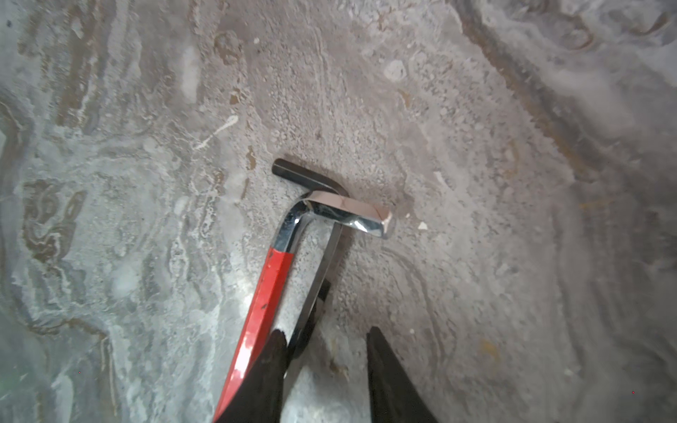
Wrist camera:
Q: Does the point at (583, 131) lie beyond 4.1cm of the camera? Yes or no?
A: yes
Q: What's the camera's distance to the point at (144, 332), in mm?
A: The camera is separated from the point at (144, 332) by 123mm.
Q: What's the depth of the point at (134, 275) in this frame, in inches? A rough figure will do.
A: Along the camera's viewing axis, the point at (134, 275) is 5in out.
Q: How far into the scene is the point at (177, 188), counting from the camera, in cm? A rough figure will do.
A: The z-distance from the camera to the point at (177, 188) is 13cm.
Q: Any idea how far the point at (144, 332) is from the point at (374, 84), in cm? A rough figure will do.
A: The distance separating the point at (144, 332) and the point at (374, 84) is roughly 17cm.
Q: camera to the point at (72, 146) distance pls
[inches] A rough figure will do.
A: Relative to the camera, the point at (72, 146) sits at a depth of 6in.
